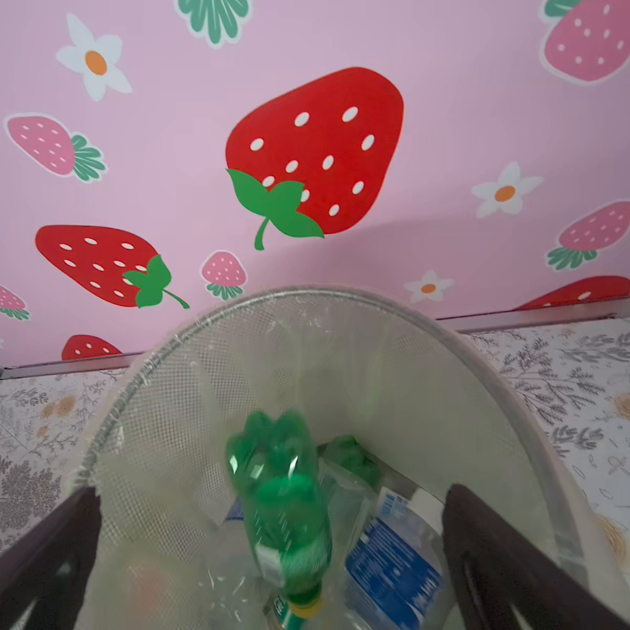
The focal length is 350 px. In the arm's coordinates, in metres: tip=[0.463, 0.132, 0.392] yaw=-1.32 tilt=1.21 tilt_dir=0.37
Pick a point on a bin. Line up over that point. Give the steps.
Bin: at (181, 382)
Going straight down, the gripper lands at: (382, 604)
Gap right in the picture: about -0.108 m
Gap up in the picture: about 0.119 m
Picture right, in the arm's axes = (cos(yaw), sin(yaw)) = (cos(-1.32), sin(-1.32)) = (0.248, -0.969)
Picture up, in the arm's axes = (-sin(yaw), cos(yaw)) = (0.969, 0.248)
Move = gap right * picture right + gap up * picture up = -0.108 * (0.248, -0.969) + 0.119 * (0.969, 0.248) = (0.089, 0.134) m
Target = tip + move = (0.463, 0.132) + (0.089, 0.134) = (0.552, 0.266) m
Length of the move = sqrt(0.089^2 + 0.134^2) = 0.161 m
Lined up to begin with (within 0.02 m)? 0.161 >= 0.02, so no
